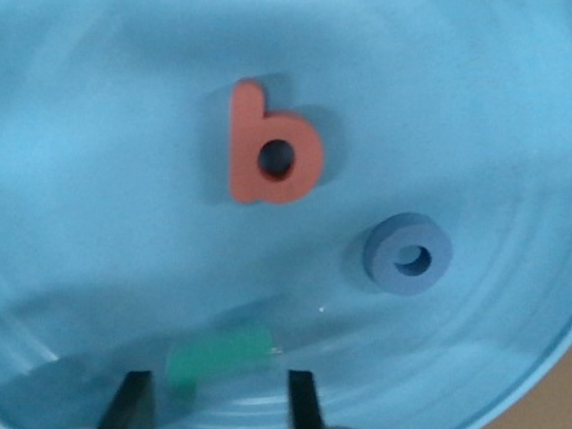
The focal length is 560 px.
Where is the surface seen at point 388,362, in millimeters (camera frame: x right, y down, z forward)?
(32, 47, 181)

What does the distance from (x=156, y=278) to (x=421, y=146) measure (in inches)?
3.31

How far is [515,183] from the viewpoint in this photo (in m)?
0.16

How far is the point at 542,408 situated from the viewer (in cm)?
20.7

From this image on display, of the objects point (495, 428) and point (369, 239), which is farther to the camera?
point (495, 428)

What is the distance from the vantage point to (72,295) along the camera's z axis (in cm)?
16.0

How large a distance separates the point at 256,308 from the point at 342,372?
1.45 inches

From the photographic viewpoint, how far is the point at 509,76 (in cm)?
14.6

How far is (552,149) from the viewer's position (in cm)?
15.2

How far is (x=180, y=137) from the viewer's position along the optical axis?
14.6 cm

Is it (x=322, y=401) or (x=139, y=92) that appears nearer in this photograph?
(x=139, y=92)

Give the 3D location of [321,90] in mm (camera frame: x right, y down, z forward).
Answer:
(9, -33, 145)

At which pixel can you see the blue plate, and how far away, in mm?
[7, 127], 137 mm

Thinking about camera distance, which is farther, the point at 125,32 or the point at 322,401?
the point at 322,401

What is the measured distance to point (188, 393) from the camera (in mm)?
175

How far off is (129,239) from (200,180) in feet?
0.09

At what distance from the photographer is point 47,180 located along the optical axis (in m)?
0.15

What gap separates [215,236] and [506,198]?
0.08 metres
